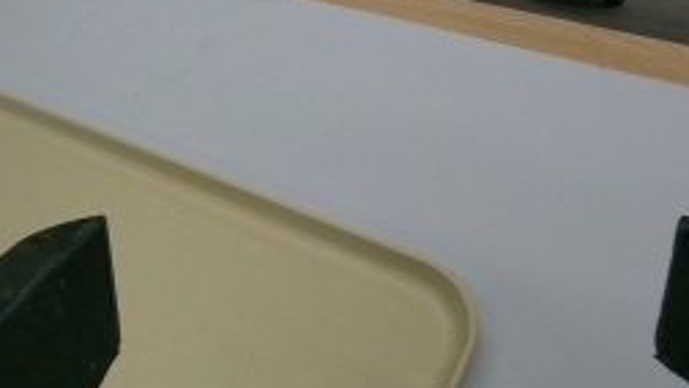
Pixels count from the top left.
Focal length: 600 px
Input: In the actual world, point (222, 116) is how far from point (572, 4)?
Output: I'd say 1.570 metres.
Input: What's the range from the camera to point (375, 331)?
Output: Roughly 0.236 metres.
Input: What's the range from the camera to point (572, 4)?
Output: 1.665 metres.
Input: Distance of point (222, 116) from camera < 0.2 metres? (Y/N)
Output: N
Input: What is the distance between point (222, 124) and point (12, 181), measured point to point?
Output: Just about 0.114 metres.
